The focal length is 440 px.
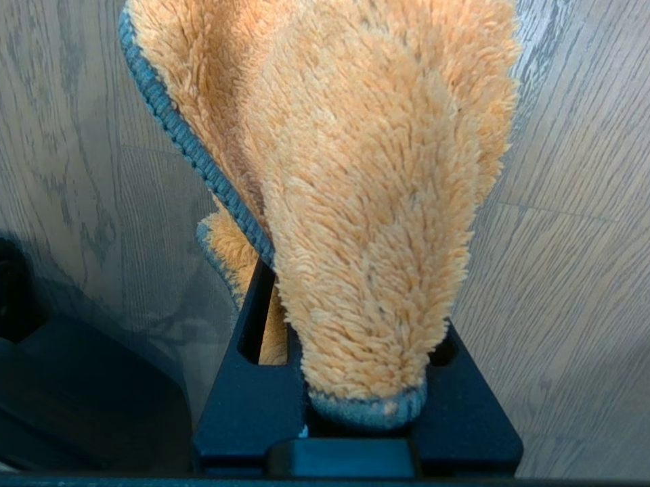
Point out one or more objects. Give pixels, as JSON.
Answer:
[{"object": "cloth", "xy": [377, 190]}]

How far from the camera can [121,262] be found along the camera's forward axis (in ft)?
1.504

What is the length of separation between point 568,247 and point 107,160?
1.492ft

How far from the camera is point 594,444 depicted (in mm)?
547

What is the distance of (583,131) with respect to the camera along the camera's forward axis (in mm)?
383

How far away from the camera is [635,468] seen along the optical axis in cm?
56.3

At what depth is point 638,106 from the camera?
1.231ft

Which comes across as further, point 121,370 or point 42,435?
point 121,370

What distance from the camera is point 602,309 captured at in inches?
18.15

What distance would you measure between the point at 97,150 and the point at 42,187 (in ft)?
0.253

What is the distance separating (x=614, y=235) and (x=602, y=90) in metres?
0.137

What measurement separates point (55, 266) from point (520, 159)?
48.9 cm

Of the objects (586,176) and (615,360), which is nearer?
(586,176)

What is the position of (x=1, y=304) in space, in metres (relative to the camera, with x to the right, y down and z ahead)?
(-0.337, 0.064, 0.425)

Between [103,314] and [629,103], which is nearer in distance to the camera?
[629,103]

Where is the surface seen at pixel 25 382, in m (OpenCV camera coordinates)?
(-0.244, 0.114, 0.334)

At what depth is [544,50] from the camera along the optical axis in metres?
0.358

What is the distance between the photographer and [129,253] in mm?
453
